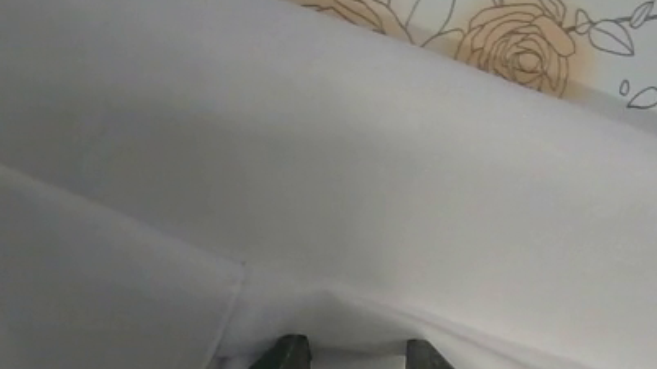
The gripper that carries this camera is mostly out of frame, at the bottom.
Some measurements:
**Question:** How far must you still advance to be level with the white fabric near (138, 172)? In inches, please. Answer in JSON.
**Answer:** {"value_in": 0.5}

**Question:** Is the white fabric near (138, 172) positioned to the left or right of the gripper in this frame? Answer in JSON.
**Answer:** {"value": "left"}

